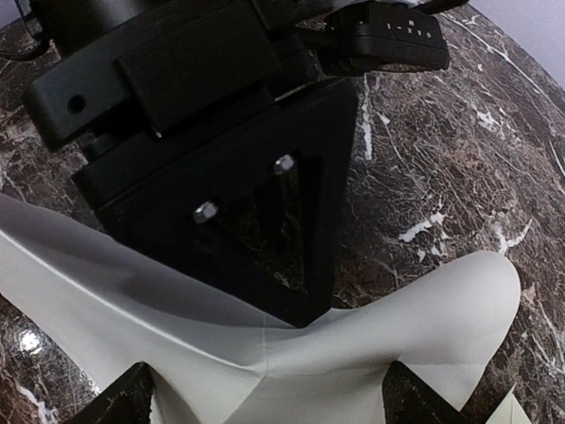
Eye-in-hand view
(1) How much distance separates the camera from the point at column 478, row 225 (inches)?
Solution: 7.5 in
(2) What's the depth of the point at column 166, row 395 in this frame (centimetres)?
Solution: 10.1 cm
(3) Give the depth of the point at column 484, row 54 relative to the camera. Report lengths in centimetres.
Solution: 29.6 cm
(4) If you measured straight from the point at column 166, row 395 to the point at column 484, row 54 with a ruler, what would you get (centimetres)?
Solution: 42.0 cm
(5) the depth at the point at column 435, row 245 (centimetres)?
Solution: 17.9 cm
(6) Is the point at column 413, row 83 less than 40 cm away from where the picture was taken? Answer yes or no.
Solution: Yes
